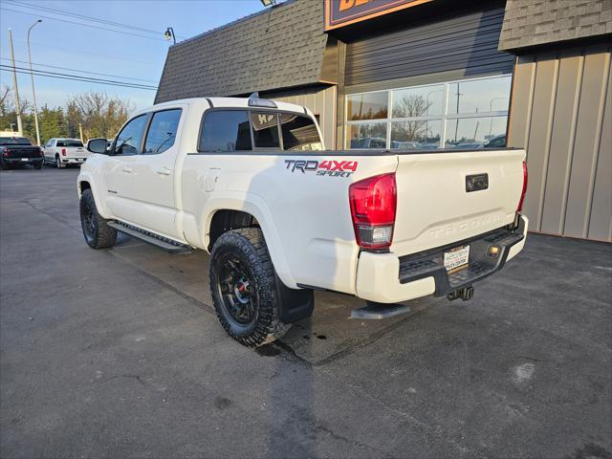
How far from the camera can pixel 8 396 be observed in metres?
2.68

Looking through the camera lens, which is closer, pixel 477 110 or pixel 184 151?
pixel 184 151

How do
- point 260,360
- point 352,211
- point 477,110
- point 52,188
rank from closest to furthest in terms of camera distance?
point 352,211 < point 260,360 < point 477,110 < point 52,188

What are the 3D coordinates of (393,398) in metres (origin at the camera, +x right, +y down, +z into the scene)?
(0.56, 1.09, 2.69)

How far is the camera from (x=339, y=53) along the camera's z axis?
1081 cm

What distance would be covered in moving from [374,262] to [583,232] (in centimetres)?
631

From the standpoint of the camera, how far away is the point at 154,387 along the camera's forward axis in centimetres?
279

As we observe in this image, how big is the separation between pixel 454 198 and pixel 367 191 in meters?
0.79

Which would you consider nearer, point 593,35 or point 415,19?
point 593,35

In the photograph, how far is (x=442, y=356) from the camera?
3250 millimetres

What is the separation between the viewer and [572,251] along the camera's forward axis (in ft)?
21.1

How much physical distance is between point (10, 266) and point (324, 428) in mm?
5240

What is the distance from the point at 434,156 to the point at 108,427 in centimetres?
251

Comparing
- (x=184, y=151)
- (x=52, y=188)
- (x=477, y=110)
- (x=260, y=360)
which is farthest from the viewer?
(x=52, y=188)

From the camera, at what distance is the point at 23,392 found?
8.95 ft

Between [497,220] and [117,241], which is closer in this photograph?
[497,220]

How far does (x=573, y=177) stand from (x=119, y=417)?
744 centimetres

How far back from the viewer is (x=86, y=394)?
8.89ft

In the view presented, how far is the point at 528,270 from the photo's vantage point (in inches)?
217

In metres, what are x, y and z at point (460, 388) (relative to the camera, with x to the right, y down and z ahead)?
(1.04, 1.07, 2.80)

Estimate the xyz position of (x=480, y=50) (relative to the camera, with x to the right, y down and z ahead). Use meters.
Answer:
(3.44, -3.53, 8.23)

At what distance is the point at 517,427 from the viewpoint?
2.41 metres

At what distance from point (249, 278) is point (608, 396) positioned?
2.58 metres
